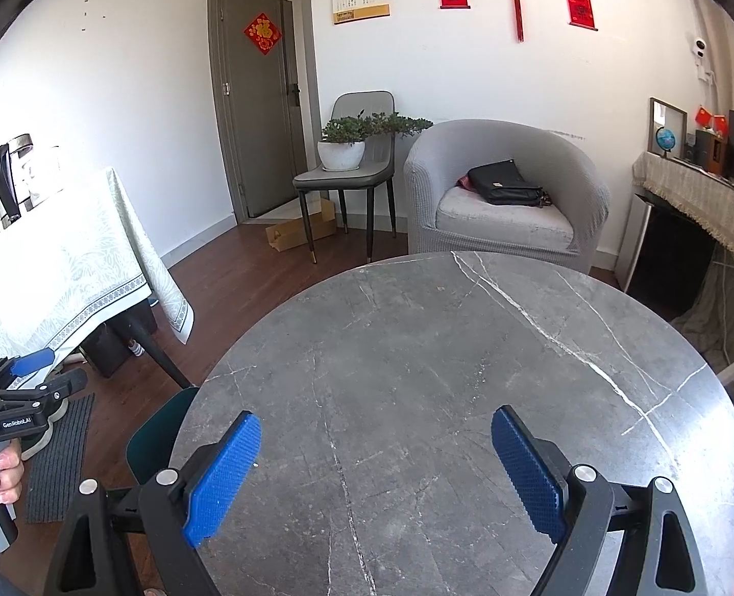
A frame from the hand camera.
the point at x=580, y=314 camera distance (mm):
259
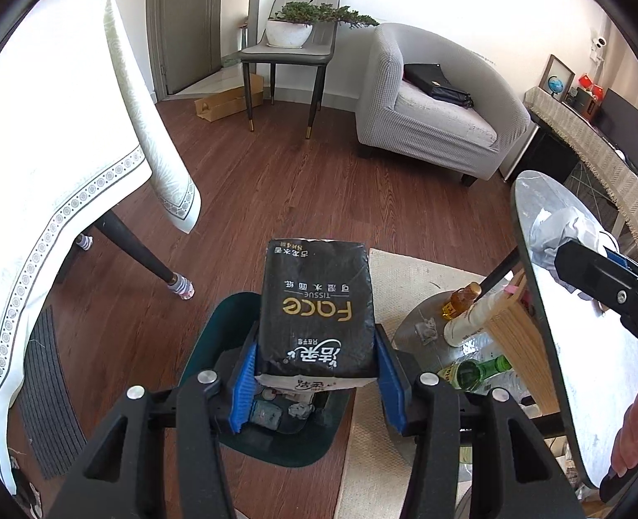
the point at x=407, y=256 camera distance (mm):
813
